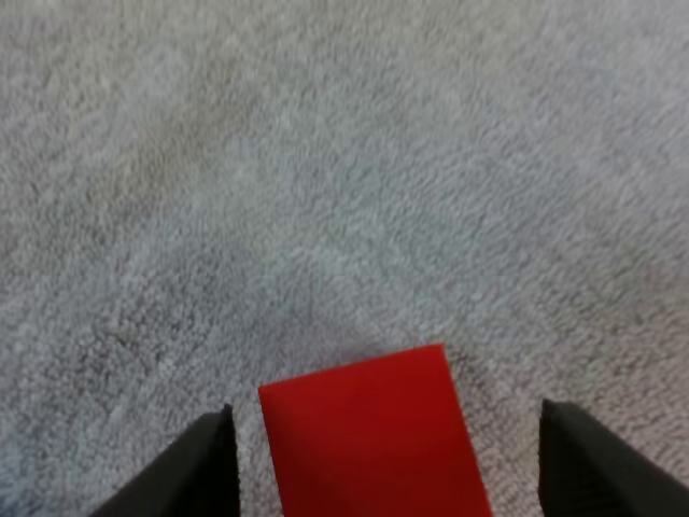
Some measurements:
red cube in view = 1
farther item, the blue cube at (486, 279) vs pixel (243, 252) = blue cube not visible
